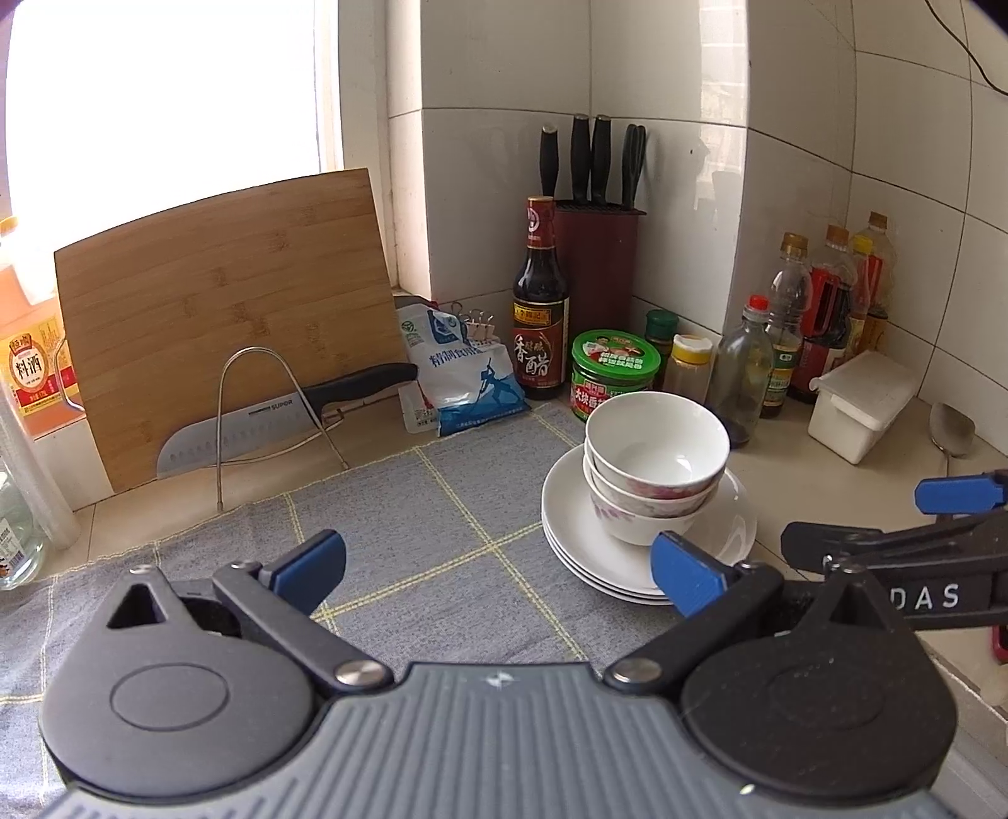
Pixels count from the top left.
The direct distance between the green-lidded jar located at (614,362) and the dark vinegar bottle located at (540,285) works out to 11.9 centimetres.
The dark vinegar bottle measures 6.2 centimetres across.
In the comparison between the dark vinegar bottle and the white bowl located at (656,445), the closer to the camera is the white bowl.
